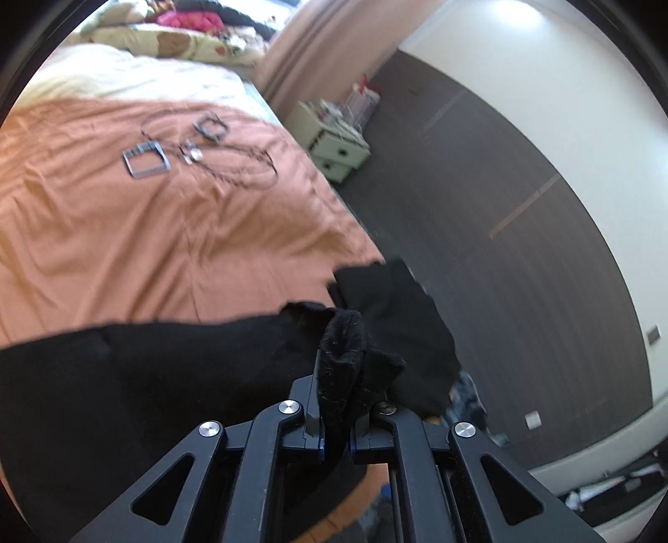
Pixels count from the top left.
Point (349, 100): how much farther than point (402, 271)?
Approximately 71.1 cm.

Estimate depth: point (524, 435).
Approximately 103.9 cm.

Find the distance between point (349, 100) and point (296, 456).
Approximately 171.4 cm.

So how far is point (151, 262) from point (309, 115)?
Approximately 128.2 cm.

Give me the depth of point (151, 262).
Approximately 29.7 cm.

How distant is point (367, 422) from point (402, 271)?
Approximately 51.5 cm.

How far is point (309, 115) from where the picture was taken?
Approximately 118.5 cm.

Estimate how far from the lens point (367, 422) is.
Approximately 7.6 cm.

